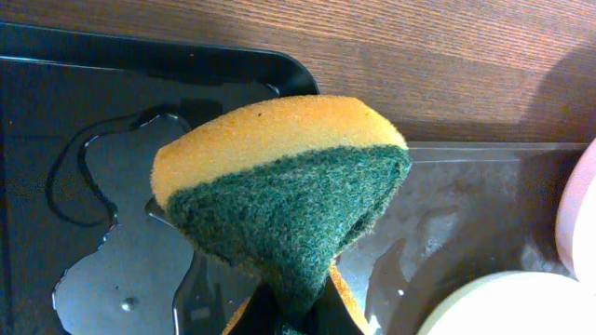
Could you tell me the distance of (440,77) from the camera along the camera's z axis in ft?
0.70

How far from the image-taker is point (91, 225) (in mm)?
156

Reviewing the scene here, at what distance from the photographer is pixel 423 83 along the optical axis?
8.22 inches

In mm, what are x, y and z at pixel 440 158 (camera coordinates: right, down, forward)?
(103, -7, 219)

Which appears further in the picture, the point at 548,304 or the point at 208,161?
the point at 548,304

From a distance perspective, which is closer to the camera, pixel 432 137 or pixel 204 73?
pixel 204 73

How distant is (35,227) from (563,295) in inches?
15.42

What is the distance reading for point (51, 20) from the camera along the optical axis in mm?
140

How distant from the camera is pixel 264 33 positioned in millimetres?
171

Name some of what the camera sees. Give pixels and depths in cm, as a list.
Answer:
- yellow-and-green sponge (280,187): 6.7 cm

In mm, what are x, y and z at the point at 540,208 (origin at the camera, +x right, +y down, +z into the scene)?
(212, 36, 263)

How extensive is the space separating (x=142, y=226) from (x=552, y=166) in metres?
0.32

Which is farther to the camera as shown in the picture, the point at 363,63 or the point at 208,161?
the point at 363,63

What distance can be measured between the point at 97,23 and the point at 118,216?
0.317ft

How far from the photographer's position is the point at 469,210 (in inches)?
9.32

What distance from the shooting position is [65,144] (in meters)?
0.15

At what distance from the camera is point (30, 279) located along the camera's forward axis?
151 millimetres

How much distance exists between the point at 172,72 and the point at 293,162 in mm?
120
